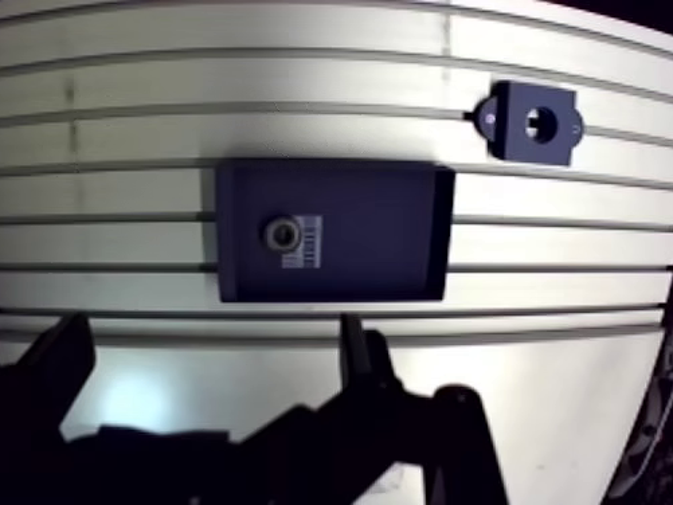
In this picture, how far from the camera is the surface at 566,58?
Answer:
45.1 cm
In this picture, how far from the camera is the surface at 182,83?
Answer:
42.5 cm
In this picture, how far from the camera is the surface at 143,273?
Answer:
47.4 cm
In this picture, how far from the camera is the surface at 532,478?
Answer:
60.3 cm
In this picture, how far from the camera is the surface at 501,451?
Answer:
57.9 cm
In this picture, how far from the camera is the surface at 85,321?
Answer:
15.8 cm
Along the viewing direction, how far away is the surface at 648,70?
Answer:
46.2 cm
